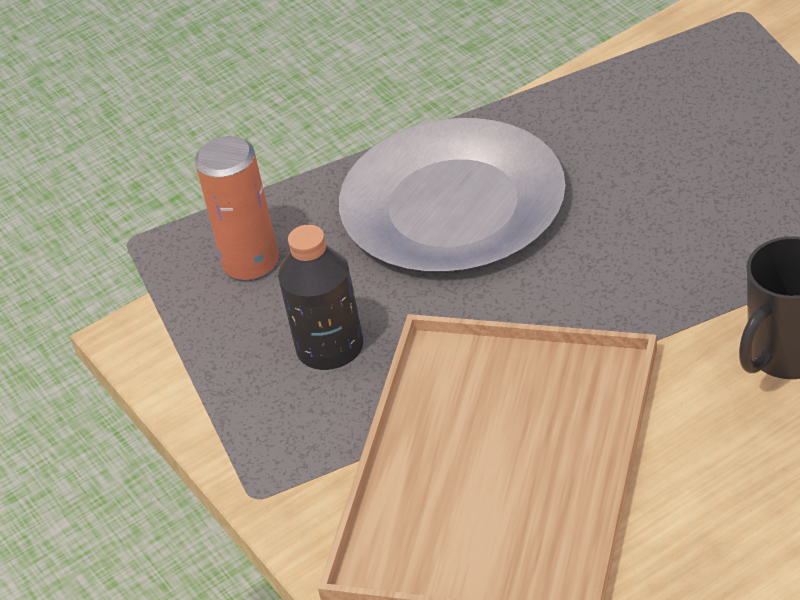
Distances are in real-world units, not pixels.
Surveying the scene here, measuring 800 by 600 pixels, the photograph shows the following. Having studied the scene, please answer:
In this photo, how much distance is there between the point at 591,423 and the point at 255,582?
833 mm

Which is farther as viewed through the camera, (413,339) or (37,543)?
(37,543)

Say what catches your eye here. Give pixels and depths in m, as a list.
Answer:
- bottle (319,301): 1.717 m
- plate (451,194): 1.910 m

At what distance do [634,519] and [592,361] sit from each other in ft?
0.566

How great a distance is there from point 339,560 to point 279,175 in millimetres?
1377

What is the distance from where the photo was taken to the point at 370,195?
191.4 cm

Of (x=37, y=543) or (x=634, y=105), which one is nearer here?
(x=634, y=105)

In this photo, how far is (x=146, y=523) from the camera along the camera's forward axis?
250.5cm

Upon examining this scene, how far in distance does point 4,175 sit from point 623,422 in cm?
156.2

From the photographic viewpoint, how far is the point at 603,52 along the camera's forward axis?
2.038 m

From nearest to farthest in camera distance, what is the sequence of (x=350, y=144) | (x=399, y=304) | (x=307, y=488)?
(x=307, y=488), (x=399, y=304), (x=350, y=144)

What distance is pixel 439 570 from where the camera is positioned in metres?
1.601

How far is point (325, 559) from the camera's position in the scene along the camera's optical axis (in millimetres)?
1629

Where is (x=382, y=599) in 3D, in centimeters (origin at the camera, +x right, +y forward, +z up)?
(-1.3, 157.7, -23.0)

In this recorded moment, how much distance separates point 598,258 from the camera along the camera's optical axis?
1.830 metres

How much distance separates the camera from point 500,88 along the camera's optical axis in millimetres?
3011

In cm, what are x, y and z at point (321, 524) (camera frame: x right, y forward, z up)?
(-6.3, 165.5, -18.1)

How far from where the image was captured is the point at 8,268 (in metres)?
2.869
